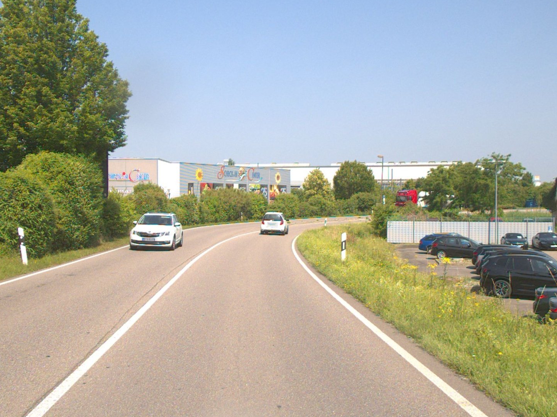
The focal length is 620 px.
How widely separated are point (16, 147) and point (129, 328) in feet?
57.4

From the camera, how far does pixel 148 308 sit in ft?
32.9

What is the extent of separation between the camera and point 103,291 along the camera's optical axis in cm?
1228

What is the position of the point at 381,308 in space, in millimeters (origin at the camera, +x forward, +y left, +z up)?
(10143, -1660, -1544)

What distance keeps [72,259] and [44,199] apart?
202cm

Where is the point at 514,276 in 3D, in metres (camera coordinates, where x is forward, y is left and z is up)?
(25.71, -9.55, -2.64)

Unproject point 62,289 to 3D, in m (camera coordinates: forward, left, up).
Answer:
(12.46, 4.39, -1.57)

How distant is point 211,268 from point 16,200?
641cm

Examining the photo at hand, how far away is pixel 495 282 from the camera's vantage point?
2629 centimetres

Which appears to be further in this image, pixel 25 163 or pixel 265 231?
pixel 265 231

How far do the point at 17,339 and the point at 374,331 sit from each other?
459 centimetres

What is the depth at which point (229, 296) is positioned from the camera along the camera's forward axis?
38.6 feet

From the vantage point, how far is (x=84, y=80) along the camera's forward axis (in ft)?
81.7

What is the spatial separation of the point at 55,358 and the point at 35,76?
19410 mm

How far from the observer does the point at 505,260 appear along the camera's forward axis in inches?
1035

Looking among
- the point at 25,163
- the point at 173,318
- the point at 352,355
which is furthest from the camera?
the point at 25,163

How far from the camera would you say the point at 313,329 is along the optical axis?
8.55 m

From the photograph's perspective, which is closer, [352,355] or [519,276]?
[352,355]

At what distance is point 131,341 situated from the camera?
24.6 ft

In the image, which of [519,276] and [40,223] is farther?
[519,276]

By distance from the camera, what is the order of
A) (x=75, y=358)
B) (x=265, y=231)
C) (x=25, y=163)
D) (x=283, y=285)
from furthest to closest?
1. (x=265, y=231)
2. (x=25, y=163)
3. (x=283, y=285)
4. (x=75, y=358)

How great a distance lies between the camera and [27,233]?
1817 cm

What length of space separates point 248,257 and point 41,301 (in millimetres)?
12088
